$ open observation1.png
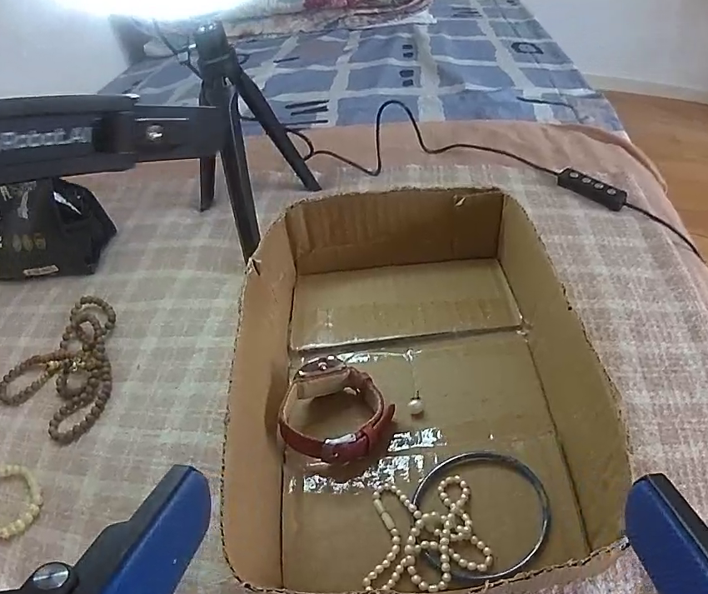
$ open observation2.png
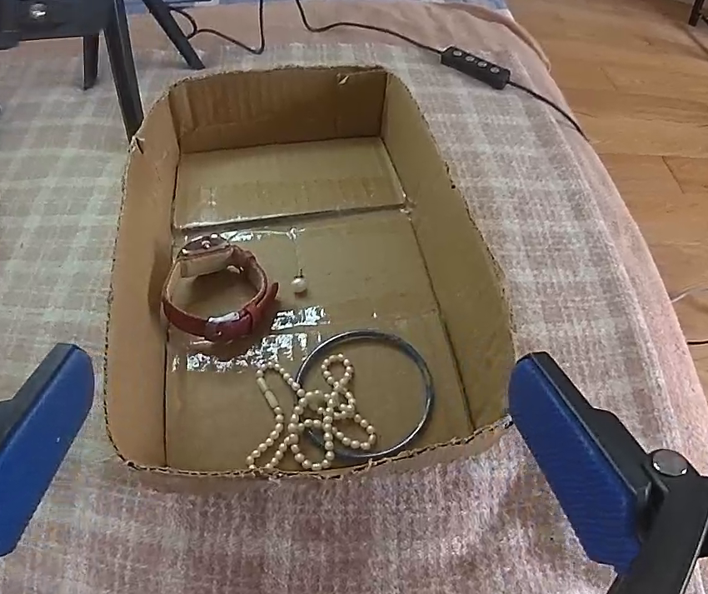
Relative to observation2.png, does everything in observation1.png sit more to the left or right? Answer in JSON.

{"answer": "right"}

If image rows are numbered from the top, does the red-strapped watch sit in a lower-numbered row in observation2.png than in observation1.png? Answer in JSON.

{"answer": "yes"}

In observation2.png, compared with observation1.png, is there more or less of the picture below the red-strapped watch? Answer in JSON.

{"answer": "more"}

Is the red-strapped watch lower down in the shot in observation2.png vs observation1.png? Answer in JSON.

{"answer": "no"}

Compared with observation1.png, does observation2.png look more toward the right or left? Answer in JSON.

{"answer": "right"}

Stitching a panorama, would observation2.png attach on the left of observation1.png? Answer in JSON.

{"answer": "no"}

